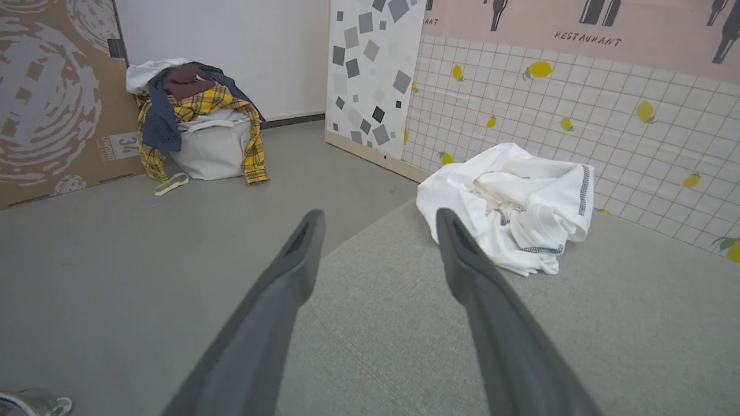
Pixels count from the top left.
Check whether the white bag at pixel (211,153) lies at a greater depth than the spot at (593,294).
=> yes
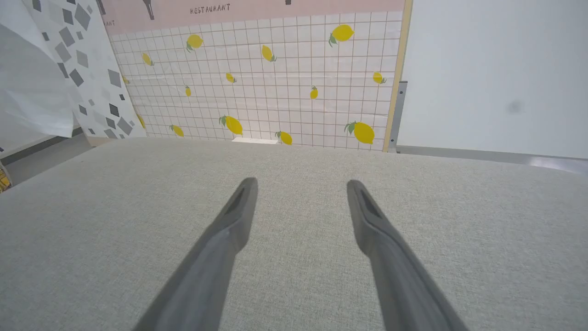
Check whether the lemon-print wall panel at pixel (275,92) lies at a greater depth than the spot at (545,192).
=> yes
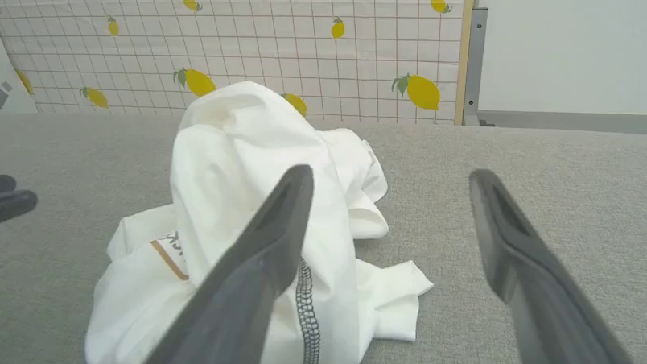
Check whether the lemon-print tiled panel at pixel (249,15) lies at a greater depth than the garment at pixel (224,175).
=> yes
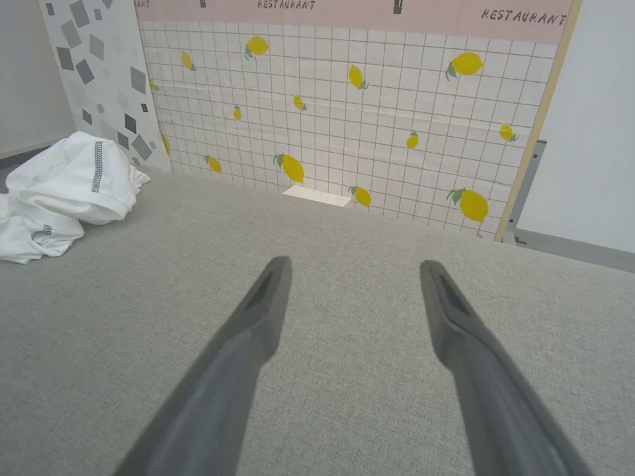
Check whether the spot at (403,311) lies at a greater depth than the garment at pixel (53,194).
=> no
